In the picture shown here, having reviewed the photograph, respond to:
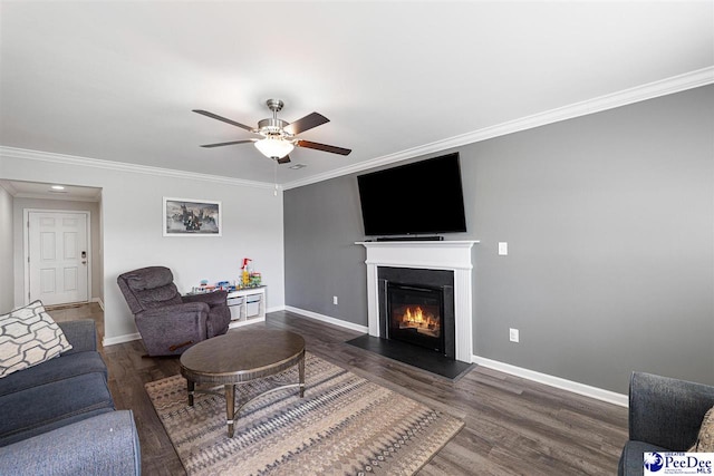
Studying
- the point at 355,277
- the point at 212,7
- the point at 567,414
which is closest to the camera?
the point at 212,7

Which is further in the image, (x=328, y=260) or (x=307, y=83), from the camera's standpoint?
(x=328, y=260)

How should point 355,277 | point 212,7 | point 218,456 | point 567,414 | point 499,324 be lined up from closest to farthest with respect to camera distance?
point 212,7
point 218,456
point 567,414
point 499,324
point 355,277

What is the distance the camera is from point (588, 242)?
2492mm

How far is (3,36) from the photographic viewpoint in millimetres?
1569

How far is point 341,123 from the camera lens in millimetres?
2801

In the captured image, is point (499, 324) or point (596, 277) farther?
point (499, 324)

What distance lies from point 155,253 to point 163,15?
372cm

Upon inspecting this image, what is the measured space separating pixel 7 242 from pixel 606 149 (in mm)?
7912

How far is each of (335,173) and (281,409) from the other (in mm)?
3252

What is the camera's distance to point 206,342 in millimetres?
2562

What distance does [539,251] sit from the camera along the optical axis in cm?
274

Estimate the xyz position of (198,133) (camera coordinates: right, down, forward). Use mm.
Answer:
(-1561, -1030, 2980)

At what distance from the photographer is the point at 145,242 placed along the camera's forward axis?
167 inches

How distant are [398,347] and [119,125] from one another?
142 inches

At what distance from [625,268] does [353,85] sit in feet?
8.13

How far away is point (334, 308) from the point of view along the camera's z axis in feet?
15.5

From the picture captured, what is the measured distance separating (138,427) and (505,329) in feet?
10.3

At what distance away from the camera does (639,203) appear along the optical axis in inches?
89.7

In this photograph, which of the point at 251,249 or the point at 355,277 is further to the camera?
the point at 251,249

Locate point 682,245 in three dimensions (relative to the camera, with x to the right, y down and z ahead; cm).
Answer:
(227, 5, 212)

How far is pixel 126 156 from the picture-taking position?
370 centimetres

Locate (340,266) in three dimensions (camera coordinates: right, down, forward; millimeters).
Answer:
(-247, 442, 4629)
